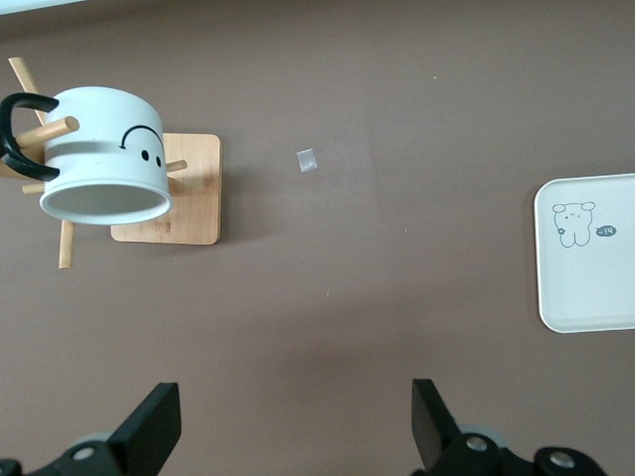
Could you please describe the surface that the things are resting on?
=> They are on a plain, smooth, brownish-grey surface.
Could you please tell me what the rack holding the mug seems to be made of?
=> Light-coloured wood
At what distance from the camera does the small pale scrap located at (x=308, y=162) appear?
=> 572 mm.
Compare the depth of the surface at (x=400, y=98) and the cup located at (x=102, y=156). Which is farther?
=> The surface at (x=400, y=98).
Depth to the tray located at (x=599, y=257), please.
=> 551 mm.
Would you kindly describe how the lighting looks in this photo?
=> Soft and somewhat dim
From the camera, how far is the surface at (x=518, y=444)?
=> 568 mm.
